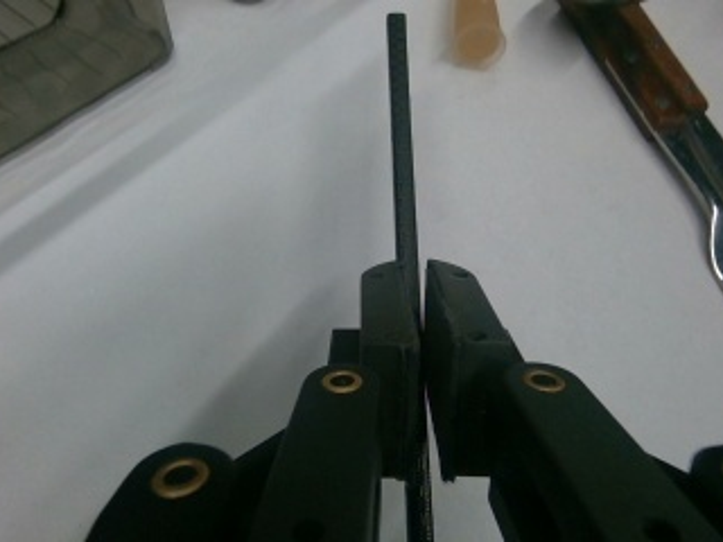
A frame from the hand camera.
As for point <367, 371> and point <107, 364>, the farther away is point <107, 364>.
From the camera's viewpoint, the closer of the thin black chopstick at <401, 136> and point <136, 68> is the thin black chopstick at <401, 136>.
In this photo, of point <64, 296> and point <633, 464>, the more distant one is point <64, 296>.
